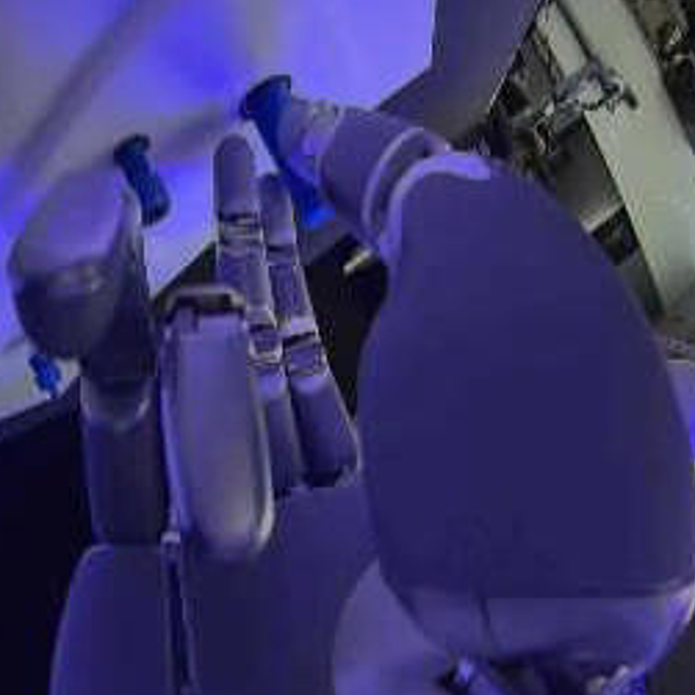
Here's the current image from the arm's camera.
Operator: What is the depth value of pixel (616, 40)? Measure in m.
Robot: 1.802
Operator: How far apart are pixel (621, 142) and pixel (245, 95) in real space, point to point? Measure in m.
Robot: 3.068
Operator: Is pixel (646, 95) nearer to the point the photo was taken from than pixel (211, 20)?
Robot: Nope.
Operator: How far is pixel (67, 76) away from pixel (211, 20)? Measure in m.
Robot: 0.039
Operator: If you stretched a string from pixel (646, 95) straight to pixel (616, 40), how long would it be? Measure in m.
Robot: 0.396
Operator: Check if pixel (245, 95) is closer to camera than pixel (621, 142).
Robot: Yep.
